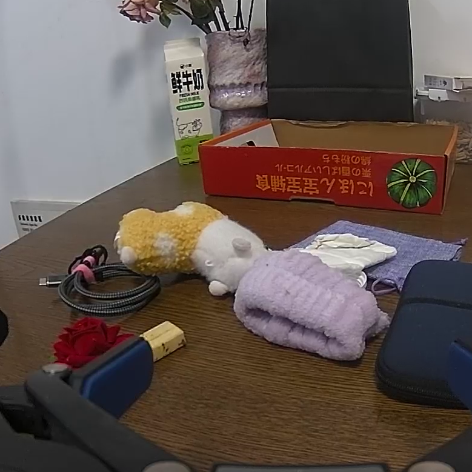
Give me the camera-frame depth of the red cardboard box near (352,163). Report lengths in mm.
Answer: I'd say 512 millimeters.
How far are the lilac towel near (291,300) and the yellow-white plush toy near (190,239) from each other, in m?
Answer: 0.13 meters or so.
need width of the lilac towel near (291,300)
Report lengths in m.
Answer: 0.06 meters
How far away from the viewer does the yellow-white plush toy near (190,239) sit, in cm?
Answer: About 36 centimeters from the camera.
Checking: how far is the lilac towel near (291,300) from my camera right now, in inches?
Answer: I'd say 11 inches.
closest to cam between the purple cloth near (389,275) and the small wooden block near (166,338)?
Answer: That would be the small wooden block.
